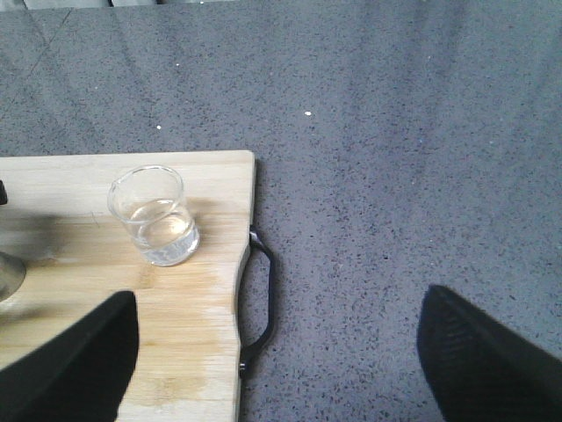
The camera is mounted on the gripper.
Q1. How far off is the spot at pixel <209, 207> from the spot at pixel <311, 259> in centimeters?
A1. Roughly 9.2 centimetres in a straight line.

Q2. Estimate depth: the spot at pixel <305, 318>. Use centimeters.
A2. The depth is 30.0 centimetres.

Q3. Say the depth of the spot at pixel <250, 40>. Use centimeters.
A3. Somewhere near 53.2 centimetres.

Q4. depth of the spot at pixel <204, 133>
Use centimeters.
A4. I'd say 43.0 centimetres.

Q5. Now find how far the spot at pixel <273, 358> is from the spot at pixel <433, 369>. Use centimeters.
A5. Approximately 19.1 centimetres.

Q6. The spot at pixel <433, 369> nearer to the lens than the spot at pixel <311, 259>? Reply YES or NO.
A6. YES

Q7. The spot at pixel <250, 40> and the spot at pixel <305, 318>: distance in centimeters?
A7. Somewhere around 36.7 centimetres.

